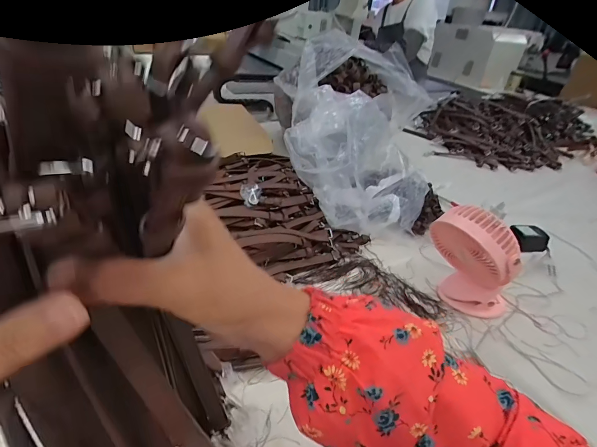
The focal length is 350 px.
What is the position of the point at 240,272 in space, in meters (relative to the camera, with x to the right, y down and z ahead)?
(-0.034, 0.028, 0.204)

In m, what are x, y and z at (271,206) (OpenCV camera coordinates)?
(-0.053, -0.034, 0.689)

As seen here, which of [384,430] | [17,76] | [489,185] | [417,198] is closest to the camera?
[17,76]

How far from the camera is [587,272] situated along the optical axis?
77.0 cm

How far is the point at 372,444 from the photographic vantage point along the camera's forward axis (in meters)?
0.220

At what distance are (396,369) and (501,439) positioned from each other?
9.6 cm

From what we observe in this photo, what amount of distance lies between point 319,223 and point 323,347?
0.514 metres

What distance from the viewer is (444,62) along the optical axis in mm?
2070

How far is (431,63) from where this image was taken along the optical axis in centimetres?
217.2

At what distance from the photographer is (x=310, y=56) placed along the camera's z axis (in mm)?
901

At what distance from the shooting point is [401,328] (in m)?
0.228

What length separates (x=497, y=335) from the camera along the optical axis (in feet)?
1.868

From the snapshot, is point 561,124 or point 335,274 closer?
point 335,274

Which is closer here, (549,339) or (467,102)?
(549,339)

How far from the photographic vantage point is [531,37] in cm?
184.3

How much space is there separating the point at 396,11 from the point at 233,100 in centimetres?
98.5

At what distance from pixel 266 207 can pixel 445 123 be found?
2.899ft

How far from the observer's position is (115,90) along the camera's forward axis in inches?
5.88

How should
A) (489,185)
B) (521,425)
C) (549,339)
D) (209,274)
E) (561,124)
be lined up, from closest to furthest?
(209,274) → (521,425) → (549,339) → (489,185) → (561,124)

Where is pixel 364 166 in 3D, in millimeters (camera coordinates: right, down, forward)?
(151, -130, 808)

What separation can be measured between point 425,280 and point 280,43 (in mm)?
1282

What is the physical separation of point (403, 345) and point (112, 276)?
0.171 meters

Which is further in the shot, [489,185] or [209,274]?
[489,185]
